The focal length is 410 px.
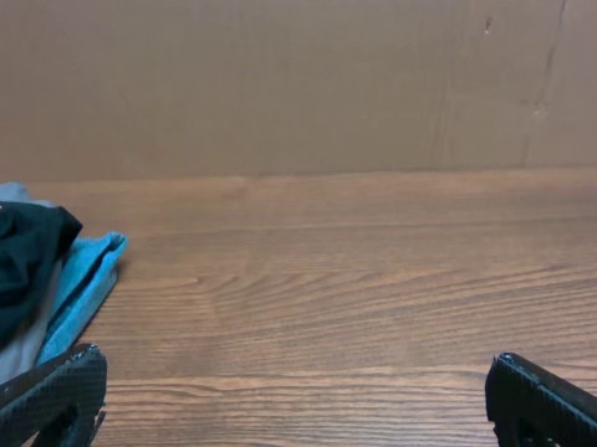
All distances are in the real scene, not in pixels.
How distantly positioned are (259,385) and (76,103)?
48.4 centimetres

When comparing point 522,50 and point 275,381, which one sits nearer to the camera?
point 275,381

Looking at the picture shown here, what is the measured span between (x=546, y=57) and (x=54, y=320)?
0.667m

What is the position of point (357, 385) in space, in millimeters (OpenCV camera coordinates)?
(43, 117, 290)

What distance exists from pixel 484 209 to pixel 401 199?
0.105m

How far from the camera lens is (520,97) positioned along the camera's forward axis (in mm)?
583

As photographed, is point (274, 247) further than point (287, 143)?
No

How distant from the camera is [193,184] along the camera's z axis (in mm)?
600

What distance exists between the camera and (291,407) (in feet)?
0.902

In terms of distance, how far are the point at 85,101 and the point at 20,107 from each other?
92mm

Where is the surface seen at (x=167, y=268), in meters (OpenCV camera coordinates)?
(-0.135, 0.047, 0.417)

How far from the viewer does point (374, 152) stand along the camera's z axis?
2.012 ft

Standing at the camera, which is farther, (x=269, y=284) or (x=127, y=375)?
(x=269, y=284)

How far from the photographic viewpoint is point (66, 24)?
0.515 metres

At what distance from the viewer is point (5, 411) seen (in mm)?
64

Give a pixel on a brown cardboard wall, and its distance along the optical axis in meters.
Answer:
[273, 86], 0.562 meters

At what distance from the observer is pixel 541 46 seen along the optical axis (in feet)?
1.810

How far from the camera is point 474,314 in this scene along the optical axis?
35.0 centimetres
